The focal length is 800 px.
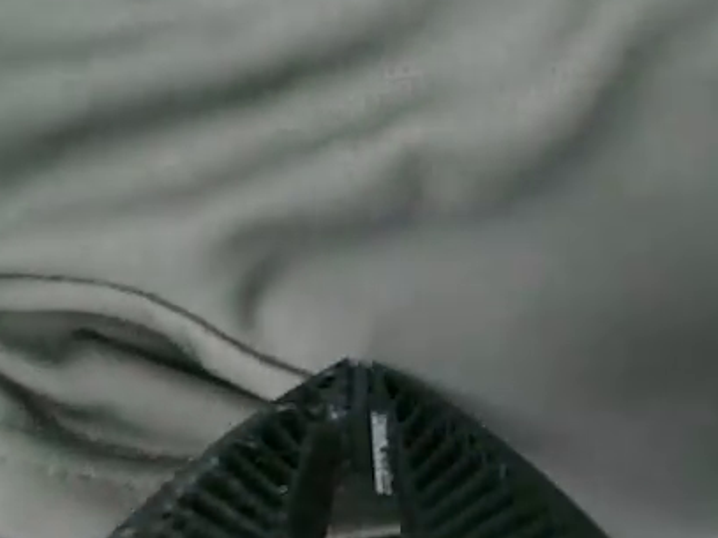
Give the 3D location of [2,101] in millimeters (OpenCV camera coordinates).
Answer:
(-55, -26, 127)

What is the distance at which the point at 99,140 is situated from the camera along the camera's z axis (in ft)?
0.42

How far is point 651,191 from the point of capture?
12.3 cm

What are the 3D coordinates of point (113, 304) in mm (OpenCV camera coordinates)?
(-42, 6, 138)

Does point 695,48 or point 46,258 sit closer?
point 695,48

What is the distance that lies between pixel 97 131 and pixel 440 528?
0.08m

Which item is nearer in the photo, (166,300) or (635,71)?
(635,71)

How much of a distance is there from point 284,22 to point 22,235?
57 millimetres

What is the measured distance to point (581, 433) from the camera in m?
0.14

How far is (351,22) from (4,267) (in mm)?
72

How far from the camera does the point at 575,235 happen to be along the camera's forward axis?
4.99 inches

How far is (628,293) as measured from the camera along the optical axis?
129 millimetres

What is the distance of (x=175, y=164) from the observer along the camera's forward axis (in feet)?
0.42

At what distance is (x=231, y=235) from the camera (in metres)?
0.13

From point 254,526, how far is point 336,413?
0.094ft

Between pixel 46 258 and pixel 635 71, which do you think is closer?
pixel 635 71

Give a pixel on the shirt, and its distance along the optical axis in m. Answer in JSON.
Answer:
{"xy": [417, 120], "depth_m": 0.123}

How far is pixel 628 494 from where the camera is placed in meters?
0.14
